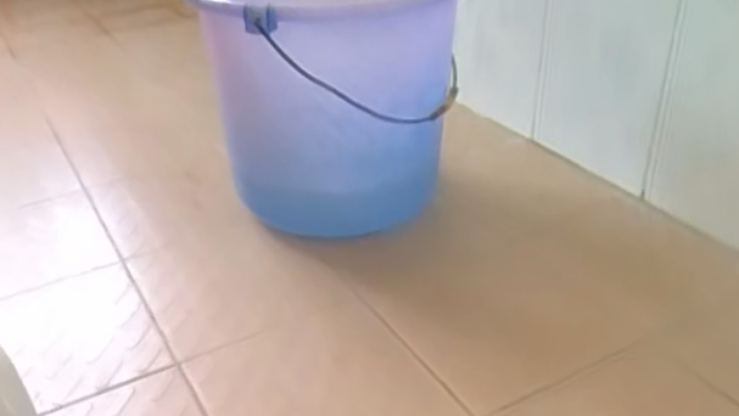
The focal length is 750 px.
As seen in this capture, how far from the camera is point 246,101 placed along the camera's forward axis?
0.80m

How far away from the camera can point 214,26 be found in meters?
0.75

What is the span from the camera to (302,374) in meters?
0.69

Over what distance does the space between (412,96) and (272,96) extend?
6.51 inches

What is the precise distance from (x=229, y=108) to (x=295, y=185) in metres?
0.12

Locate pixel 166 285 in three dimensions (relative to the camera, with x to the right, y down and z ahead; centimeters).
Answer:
(-23.0, 8.8, 84.1)

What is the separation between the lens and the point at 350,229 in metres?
0.92

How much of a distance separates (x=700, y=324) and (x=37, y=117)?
1.03 metres

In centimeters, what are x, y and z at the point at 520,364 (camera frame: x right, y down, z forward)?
(13.9, 14.5, 71.0)

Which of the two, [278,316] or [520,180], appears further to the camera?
[520,180]

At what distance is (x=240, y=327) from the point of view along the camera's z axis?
755 mm

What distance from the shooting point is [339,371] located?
69.4cm

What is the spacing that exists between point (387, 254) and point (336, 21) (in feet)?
0.95

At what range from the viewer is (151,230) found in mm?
906

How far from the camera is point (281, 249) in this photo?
0.88 meters

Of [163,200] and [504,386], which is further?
[163,200]

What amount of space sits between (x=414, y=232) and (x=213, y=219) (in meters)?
0.26

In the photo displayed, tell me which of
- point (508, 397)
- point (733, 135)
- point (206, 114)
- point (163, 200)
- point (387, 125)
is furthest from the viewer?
point (206, 114)

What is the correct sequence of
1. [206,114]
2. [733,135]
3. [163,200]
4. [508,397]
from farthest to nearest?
[206,114] > [163,200] > [733,135] > [508,397]

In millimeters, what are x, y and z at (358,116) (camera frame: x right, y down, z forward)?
(-11, -92, 750)

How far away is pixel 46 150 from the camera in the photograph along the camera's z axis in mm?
1143

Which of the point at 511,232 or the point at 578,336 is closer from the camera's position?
the point at 578,336

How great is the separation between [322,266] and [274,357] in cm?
15.9
